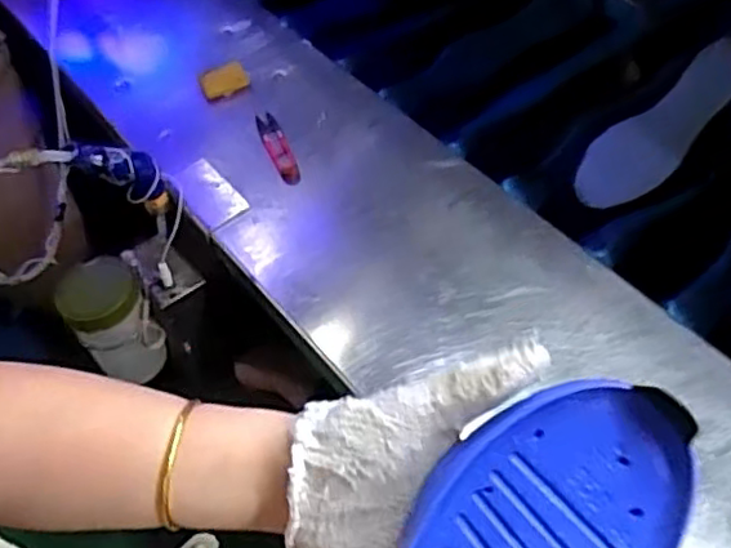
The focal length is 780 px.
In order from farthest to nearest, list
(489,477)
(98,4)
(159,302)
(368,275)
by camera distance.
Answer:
(98,4) > (159,302) > (368,275) > (489,477)

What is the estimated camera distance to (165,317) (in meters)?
0.752

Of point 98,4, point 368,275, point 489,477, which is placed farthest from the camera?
point 98,4

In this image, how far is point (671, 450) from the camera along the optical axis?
0.322m

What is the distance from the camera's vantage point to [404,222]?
2.334 feet

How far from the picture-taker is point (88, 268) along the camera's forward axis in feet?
2.408

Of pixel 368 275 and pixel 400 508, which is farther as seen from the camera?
pixel 368 275

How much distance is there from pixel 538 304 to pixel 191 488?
358 millimetres

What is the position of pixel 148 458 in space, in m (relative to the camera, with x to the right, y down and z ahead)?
(-0.103, 0.087, 0.372)

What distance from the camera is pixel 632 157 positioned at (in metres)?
0.789

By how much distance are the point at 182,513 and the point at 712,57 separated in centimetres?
67.9

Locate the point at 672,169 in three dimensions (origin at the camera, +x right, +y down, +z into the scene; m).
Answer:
(0.306, -0.106, 0.784)

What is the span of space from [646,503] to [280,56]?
0.662m

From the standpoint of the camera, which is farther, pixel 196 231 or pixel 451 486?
pixel 196 231

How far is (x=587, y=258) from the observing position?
68.4 cm

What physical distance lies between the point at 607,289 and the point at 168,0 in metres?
0.655

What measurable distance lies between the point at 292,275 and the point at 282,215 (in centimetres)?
7.3

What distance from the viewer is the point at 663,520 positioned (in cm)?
32.6

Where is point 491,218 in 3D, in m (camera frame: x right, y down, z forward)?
(0.114, -0.051, 0.707)

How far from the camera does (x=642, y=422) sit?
0.323 meters

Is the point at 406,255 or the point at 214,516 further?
the point at 406,255

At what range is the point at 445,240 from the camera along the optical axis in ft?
2.269

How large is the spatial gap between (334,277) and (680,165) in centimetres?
37.5
